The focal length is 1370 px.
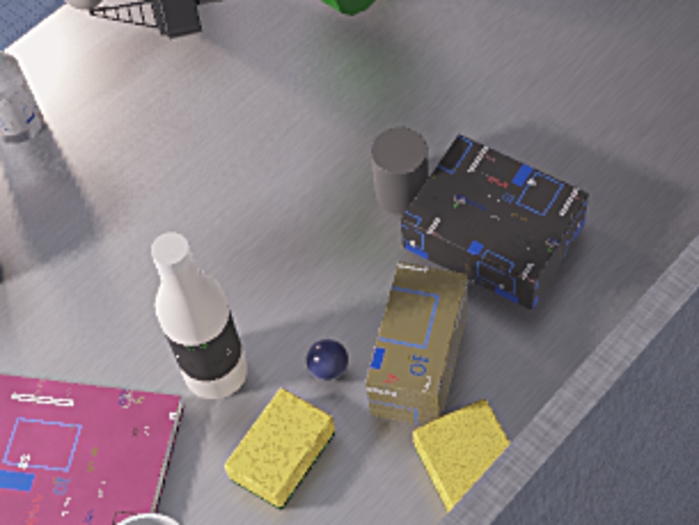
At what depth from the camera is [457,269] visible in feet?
4.436

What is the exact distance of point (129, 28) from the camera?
1.548m

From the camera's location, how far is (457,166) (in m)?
1.357

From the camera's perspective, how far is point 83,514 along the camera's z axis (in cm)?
124.9

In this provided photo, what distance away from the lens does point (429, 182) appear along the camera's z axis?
135.0cm

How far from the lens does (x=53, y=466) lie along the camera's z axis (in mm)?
1274

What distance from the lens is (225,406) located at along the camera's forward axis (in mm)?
1312

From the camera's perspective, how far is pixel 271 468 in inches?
48.80

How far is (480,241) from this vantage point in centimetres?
131.2
